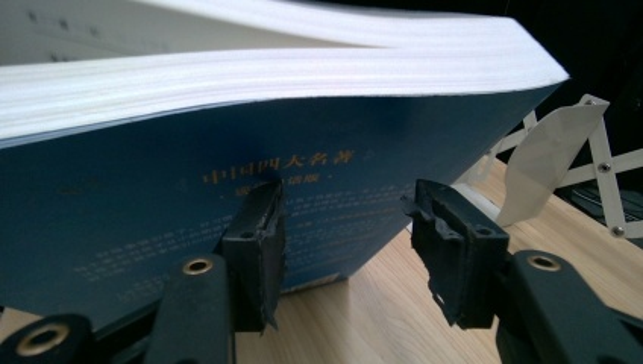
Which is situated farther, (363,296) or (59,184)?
(363,296)

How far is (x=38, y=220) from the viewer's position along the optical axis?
0.320 ft

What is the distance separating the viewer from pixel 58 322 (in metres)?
0.054

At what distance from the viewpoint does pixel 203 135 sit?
0.308ft

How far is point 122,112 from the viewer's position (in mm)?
82

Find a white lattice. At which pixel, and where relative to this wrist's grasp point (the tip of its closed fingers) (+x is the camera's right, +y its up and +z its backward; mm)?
[598,160], offset (252, 27, -196)

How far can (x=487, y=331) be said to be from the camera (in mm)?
268

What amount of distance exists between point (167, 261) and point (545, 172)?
0.335 meters

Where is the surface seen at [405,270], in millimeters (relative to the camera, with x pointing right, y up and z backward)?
(80, -84, -312)

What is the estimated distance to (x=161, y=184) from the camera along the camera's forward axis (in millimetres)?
104

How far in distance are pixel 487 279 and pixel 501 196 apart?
0.411m

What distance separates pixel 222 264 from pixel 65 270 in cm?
9.9

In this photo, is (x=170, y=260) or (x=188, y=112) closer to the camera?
(x=188, y=112)

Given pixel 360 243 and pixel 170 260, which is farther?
pixel 360 243

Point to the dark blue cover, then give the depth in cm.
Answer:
[150,197], 10.8 cm

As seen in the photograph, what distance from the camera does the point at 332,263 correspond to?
244mm

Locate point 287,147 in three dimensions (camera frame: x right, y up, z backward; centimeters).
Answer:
(-1.1, 1.1, -11.1)

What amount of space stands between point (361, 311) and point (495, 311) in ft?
0.705

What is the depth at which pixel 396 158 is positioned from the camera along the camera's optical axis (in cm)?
14.0
